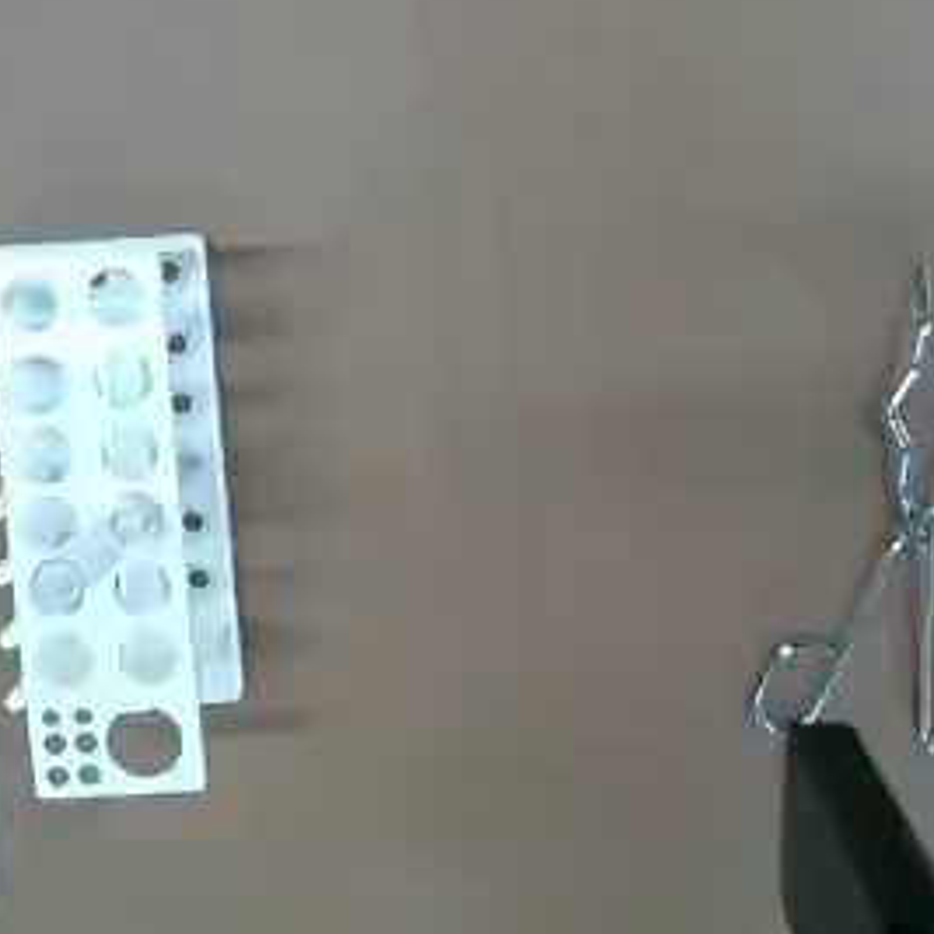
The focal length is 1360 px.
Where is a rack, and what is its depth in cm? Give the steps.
Position in the image: (103, 515)
Edge pixels: (87, 244), (132, 791)
Apparent size = √((132 - 87)² + (791 - 244)²) = 549 px
Actual size ≈ 22.4 cm
Depth = focal length · actual size / apparent size = 1360 · 22.4 / 549 = 55.5 cm
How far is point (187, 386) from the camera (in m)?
0.622
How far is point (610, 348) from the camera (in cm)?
62.5
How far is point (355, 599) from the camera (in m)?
0.640
